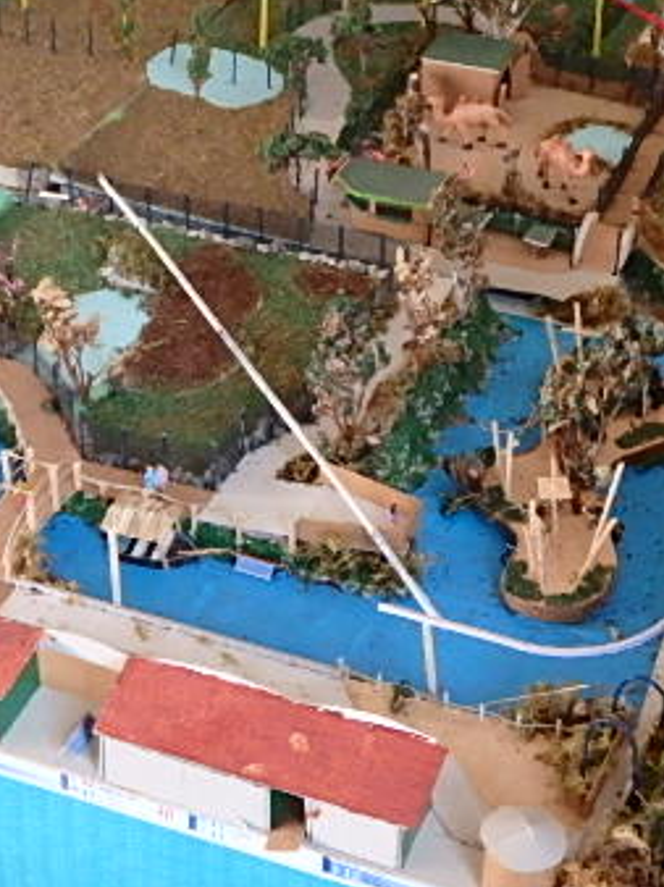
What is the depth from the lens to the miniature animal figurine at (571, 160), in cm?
132.1
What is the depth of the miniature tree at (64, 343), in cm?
114.4
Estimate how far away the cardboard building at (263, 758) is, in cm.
91.1
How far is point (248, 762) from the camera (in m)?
0.894
